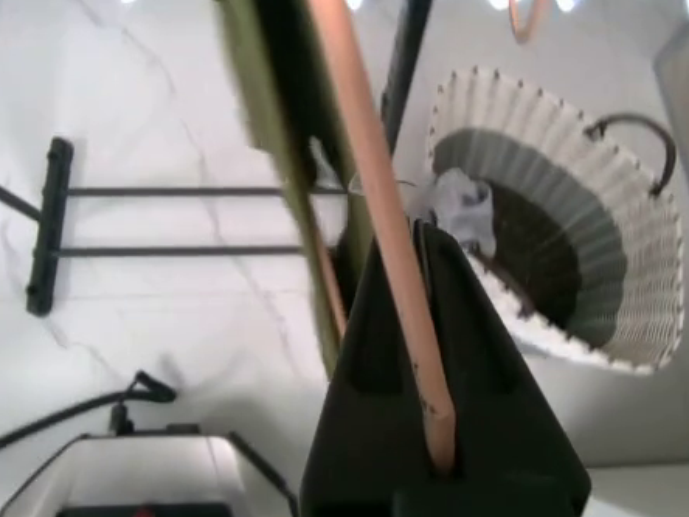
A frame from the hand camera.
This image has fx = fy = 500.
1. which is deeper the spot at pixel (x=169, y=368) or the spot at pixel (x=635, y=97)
The spot at pixel (x=635, y=97) is further away.
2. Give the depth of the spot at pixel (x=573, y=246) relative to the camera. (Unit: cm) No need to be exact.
Roughly 102 centimetres.
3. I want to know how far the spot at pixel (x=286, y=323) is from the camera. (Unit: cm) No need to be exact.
It's 113 centimetres away.
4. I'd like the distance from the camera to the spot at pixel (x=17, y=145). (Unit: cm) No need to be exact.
That's 121 centimetres.
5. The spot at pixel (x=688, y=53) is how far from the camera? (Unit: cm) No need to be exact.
125 centimetres or so.
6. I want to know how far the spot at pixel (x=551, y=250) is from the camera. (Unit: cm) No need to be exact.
The depth is 106 centimetres.
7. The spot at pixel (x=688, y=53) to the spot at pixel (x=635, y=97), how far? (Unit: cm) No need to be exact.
Approximately 16 centimetres.
